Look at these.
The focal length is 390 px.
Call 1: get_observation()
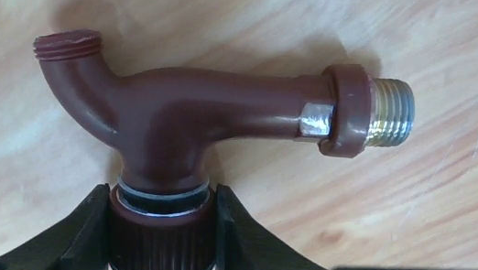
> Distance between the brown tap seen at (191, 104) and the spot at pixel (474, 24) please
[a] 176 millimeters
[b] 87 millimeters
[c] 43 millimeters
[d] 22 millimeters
b
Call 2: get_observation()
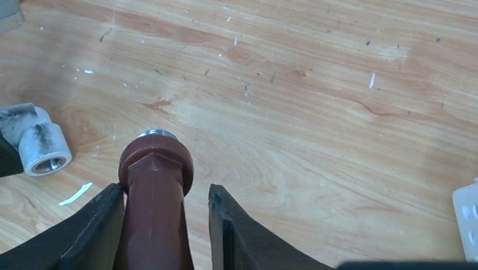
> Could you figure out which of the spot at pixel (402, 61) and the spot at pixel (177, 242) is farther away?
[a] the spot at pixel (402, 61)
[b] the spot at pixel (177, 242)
a
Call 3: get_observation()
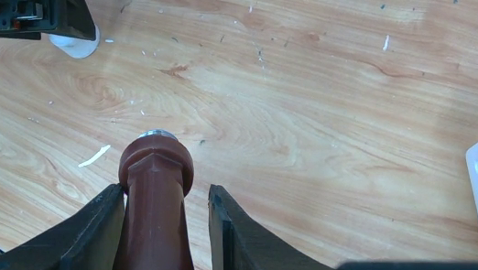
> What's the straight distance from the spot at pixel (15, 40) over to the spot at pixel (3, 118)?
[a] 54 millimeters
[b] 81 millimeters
b
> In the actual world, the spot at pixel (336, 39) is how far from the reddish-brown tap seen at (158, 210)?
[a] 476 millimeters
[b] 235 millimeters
b
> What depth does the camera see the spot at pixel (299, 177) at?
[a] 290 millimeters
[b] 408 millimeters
a
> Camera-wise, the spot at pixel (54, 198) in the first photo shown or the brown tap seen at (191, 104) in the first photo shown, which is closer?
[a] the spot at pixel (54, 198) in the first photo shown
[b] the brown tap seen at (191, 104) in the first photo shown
b
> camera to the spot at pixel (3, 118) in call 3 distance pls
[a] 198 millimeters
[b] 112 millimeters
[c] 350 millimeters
c
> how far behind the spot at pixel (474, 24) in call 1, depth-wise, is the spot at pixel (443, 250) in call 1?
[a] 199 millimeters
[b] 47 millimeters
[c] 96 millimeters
b
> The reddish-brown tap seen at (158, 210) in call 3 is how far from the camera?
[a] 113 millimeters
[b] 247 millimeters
a
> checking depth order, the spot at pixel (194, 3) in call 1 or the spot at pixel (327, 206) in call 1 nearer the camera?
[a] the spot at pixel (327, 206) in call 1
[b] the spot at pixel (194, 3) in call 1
b
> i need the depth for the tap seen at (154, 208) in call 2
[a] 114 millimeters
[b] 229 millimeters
a
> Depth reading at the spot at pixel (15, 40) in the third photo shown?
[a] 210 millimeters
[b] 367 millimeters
b
